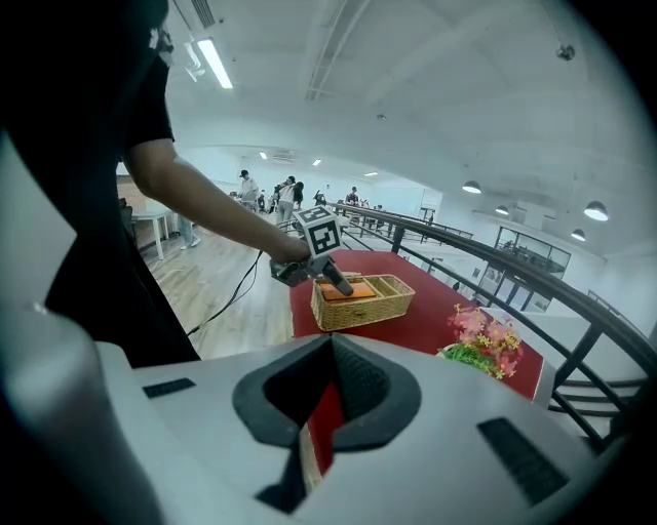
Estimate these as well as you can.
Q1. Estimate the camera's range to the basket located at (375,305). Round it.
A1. Approx. 40 cm.

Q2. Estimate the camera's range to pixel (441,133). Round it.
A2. Approx. 299 cm.

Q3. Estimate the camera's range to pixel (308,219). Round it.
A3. Approx. 27 cm.

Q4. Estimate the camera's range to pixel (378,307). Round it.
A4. Approx. 41 cm.

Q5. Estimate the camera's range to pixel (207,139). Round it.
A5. Approx. 286 cm.

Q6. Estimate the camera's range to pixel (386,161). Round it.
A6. Approx. 366 cm.

